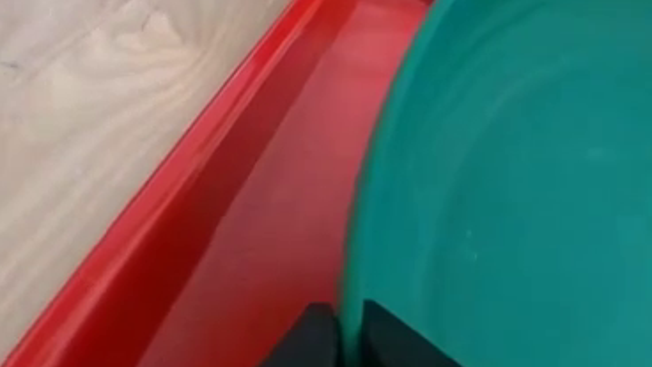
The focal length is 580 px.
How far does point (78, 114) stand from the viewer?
16.7 cm

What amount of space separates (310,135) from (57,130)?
0.09 m

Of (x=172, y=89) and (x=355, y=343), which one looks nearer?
(x=355, y=343)

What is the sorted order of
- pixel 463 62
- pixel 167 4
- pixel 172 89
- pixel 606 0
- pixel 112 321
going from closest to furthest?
pixel 112 321 → pixel 463 62 → pixel 606 0 → pixel 172 89 → pixel 167 4

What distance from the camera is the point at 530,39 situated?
15.5 centimetres

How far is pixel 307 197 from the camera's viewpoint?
19.1 cm

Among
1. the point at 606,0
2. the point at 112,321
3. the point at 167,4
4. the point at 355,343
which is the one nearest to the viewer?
the point at 355,343

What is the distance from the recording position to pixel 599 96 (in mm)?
163

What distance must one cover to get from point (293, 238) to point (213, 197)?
0.03m

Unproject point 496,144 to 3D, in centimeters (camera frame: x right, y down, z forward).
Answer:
(4.3, -1.0, 14.9)

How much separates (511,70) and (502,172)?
2.7cm

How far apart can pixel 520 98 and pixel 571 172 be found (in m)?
0.02

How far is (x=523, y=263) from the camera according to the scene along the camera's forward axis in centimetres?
14.4

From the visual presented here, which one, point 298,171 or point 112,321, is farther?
point 298,171

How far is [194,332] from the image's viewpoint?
14.2cm

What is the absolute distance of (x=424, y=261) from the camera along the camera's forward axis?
12.6cm

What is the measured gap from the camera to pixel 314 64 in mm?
229

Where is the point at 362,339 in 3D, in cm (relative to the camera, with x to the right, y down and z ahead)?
(0.5, 2.4, 8.7)

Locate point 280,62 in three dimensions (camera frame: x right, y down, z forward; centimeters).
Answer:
(-1.6, -4.1, 19.8)

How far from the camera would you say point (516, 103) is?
0.504ft

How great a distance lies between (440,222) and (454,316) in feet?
0.07

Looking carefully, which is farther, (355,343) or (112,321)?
(112,321)

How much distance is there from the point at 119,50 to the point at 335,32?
9.6 centimetres
